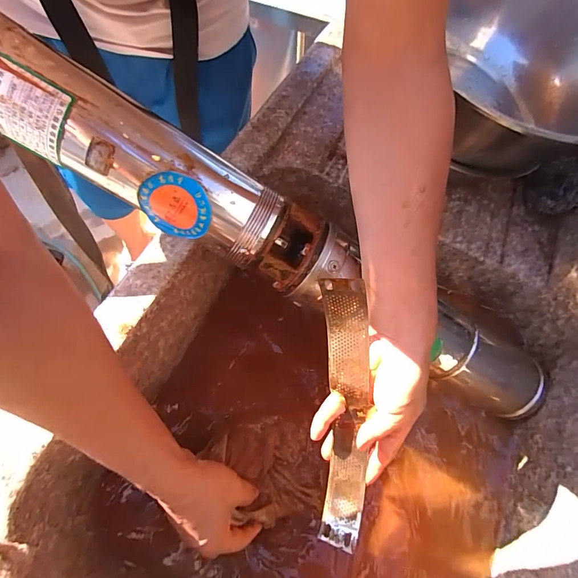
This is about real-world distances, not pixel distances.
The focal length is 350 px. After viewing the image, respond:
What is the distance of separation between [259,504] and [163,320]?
22.9 cm

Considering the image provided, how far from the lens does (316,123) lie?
19.68 inches

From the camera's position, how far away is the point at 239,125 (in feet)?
1.82

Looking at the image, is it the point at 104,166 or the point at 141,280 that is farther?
the point at 141,280

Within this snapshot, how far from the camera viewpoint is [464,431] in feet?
1.51

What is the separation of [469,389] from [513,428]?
0.223 ft

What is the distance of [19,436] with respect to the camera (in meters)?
1.19

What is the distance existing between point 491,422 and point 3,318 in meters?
0.52

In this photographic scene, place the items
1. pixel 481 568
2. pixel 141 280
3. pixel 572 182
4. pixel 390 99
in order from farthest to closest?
pixel 572 182
pixel 481 568
pixel 141 280
pixel 390 99

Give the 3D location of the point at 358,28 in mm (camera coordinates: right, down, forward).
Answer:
(51, -193, 261)

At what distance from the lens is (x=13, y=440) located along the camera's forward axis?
3.854 ft

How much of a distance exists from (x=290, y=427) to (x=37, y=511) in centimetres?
25.5

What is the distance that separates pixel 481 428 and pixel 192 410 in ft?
1.24

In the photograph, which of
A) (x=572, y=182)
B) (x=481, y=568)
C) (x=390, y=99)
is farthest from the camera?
(x=572, y=182)

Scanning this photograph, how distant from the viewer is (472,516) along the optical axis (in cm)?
41.8

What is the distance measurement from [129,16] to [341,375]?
1.484 feet

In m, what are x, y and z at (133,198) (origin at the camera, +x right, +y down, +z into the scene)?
(-0.144, -0.084, 0.327)

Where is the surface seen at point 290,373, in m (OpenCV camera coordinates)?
(0.003, 0.125, 0.519)

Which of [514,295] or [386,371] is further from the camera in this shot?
[514,295]

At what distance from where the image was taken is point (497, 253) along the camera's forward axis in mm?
472

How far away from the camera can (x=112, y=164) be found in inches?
11.87

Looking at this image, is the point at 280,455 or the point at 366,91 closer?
the point at 366,91

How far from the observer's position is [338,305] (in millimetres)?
318
